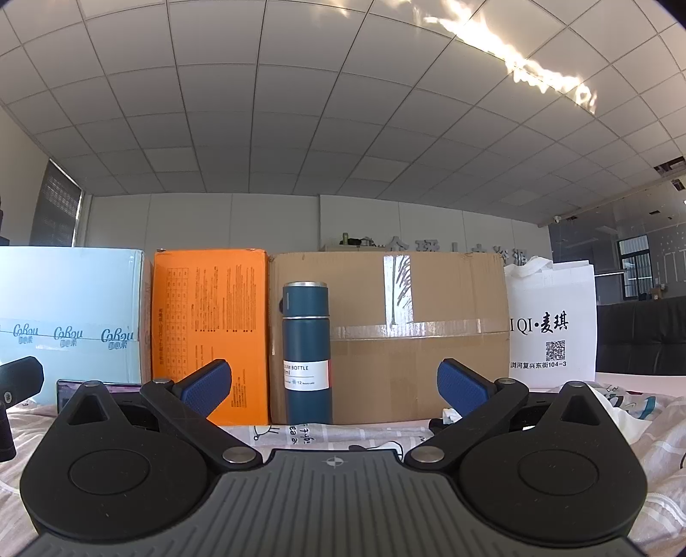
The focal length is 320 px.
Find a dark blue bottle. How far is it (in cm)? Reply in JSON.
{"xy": [305, 300], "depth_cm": 41.5}
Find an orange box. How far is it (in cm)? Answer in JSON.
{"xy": [208, 294], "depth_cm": 47.7}
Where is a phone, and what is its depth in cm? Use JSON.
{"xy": [65, 387], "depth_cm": 32.7}
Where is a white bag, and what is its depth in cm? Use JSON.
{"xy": [551, 298], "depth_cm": 51.7}
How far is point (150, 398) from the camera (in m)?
0.077
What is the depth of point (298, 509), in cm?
4.2
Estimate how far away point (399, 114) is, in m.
2.461
